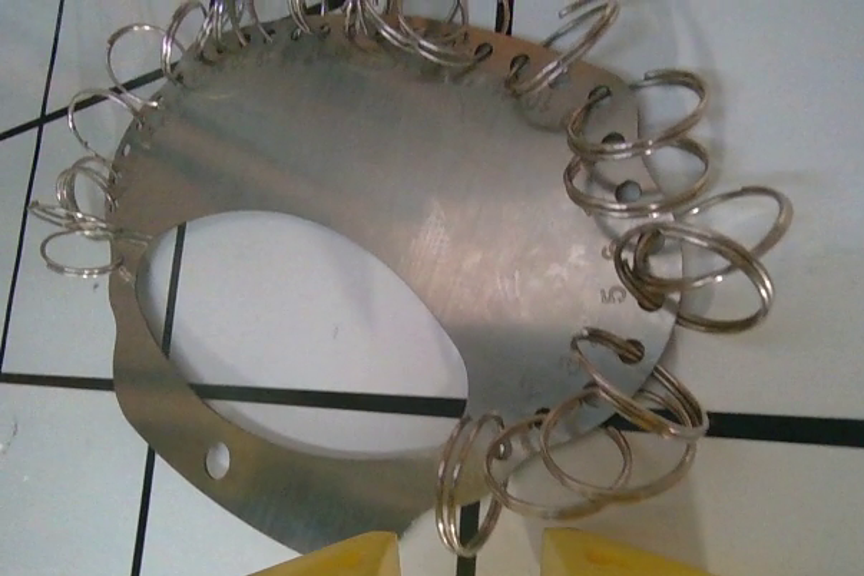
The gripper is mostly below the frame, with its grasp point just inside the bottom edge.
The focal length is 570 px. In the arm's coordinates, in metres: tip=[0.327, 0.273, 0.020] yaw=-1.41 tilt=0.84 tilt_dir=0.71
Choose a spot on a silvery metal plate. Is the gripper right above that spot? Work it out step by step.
Silvery metal plate: at (416, 158)
Where the gripper would land: (493, 552)
Gap right in the picture ≈ -0.013 m
Gap up in the picture ≈ 0.079 m
Picture right, in the arm's axes = (cos(yaw), sin(yaw)) = (cos(-1.41), sin(-1.41)) = (0.160, -0.987)
Picture up, in the arm's axes = (-sin(yaw), cos(yaw)) = (0.987, 0.160)
Move = gap right * picture right + gap up * picture up = -0.013 * (0.160, -0.987) + 0.079 * (0.987, 0.160) = (0.076, 0.025) m
Goal = tip + move = (0.327, 0.273) + (0.076, 0.025) = (0.403, 0.298) m
Distance to move = sqrt(0.076^2 + 0.025^2) = 0.080 m
Lined up (within 0.02 m)? 0.080 >= 0.02, so no
